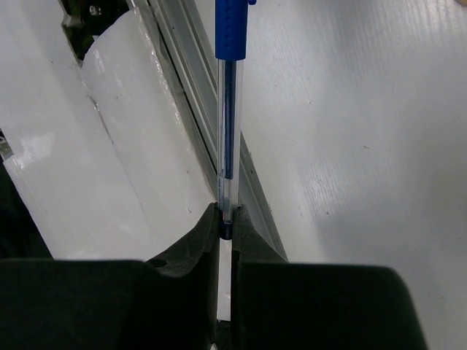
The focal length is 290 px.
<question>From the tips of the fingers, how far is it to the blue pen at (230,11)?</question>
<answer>~9.3 cm</answer>
